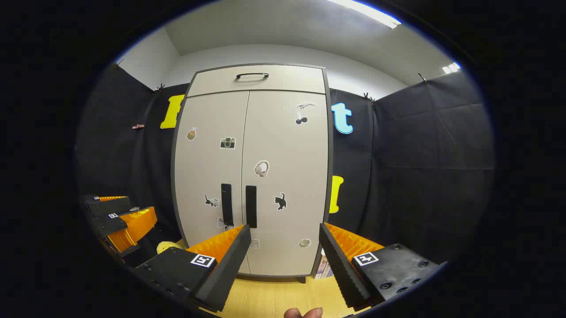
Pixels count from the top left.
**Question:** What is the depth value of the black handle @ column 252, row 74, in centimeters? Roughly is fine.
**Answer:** 41 cm

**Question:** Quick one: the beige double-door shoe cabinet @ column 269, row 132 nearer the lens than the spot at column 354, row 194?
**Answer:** Yes

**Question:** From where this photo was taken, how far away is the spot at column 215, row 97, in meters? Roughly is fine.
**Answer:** 0.40 m

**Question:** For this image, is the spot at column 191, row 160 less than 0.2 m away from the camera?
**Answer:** No

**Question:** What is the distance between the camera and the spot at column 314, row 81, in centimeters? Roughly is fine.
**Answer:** 44 cm

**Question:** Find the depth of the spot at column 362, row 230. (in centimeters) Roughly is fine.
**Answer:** 95 cm

